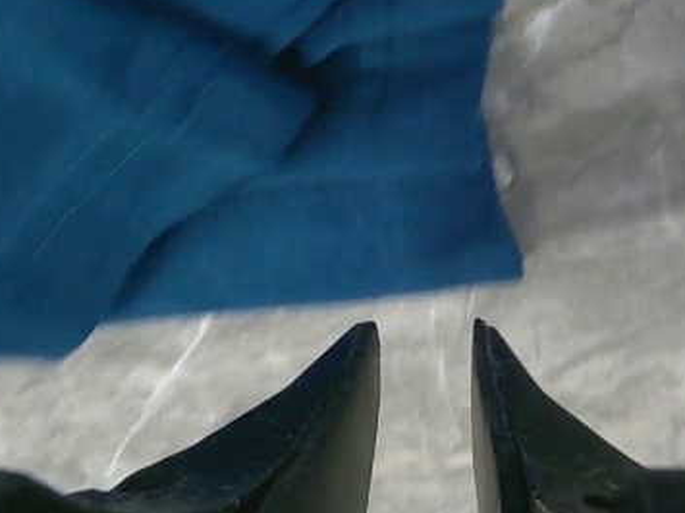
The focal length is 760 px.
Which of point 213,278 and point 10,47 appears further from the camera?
point 213,278

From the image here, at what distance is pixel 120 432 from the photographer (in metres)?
0.240

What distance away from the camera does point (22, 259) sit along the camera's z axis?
0.500ft

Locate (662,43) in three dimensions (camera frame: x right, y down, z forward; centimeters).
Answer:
(5.7, -3.8, 12.9)

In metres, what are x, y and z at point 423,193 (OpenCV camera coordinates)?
(0.016, -0.012, 0.149)

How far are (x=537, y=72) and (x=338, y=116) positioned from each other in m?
0.038

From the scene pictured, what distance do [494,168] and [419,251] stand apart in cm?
2.4

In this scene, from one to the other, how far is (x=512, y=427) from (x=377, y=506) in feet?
0.512

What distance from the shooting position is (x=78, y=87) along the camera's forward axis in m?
0.120

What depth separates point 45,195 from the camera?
0.141 metres

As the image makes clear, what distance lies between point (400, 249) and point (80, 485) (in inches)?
6.33

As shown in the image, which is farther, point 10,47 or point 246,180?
point 246,180

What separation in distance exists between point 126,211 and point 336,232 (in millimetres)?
41

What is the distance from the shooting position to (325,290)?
17.4 cm

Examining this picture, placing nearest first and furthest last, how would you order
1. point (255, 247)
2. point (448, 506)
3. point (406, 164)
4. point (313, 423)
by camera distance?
point (313, 423), point (406, 164), point (255, 247), point (448, 506)

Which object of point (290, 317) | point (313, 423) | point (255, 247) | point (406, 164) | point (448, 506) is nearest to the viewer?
point (313, 423)

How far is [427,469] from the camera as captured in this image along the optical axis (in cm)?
21.9

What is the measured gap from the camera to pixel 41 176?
13.8cm

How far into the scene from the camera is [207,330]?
0.203 meters

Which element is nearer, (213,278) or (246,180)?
(246,180)

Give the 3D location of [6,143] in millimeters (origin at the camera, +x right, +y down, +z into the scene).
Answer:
(-54, -19, 132)

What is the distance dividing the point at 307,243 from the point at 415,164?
3.5cm

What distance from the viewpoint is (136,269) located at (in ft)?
0.572
